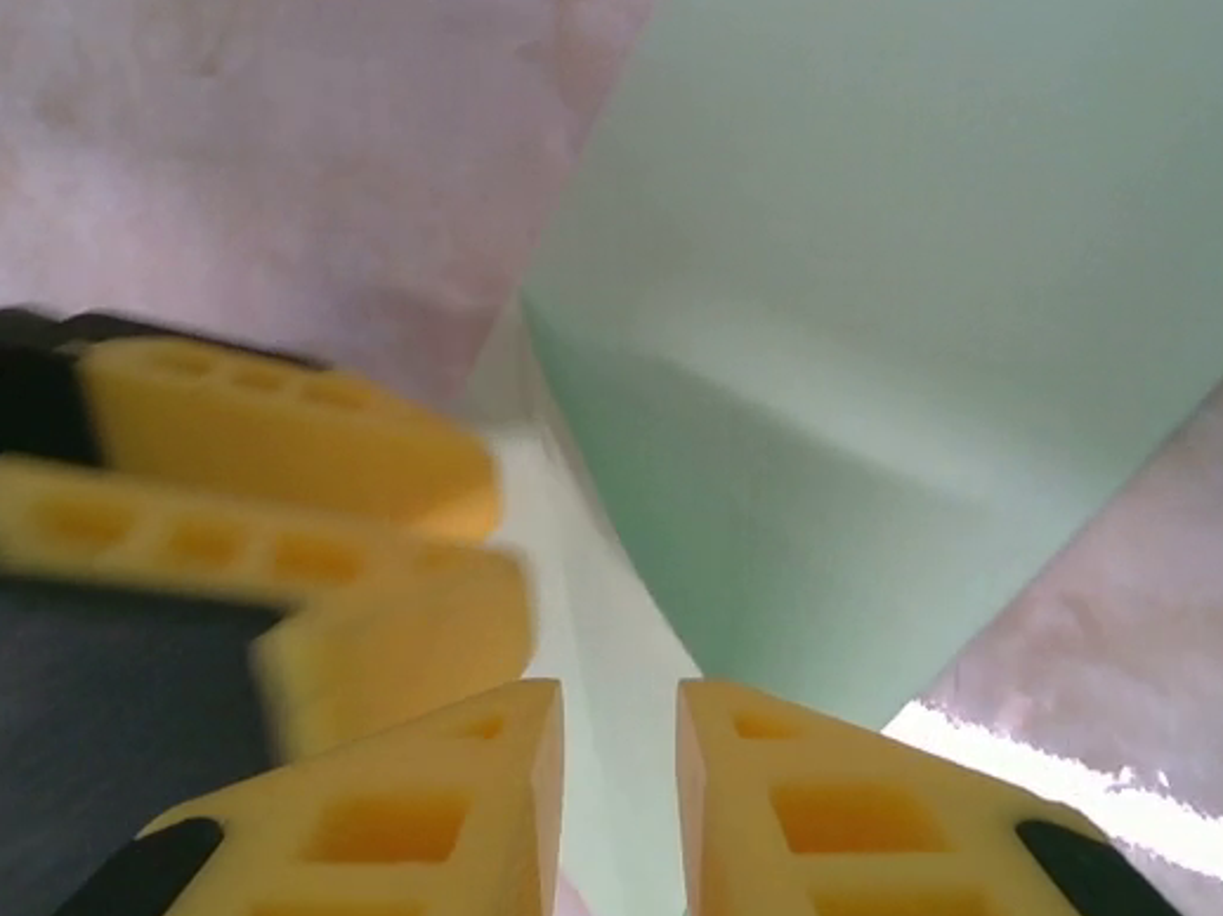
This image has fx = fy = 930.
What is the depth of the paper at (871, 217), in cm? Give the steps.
Physical span ≈ 9.4 cm
Edges: (620, 92), (1209, 387)
Span in pixels = sqrt((1209 - 620)^2 + (387 - 92)^2) = 659 px
Distance from the camera = focal length * physical span / span in pixels = 930 * 9.4 / 659 = 13.3 cm
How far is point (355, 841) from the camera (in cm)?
7.0
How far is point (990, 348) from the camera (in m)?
0.125
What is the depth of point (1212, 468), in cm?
11.3
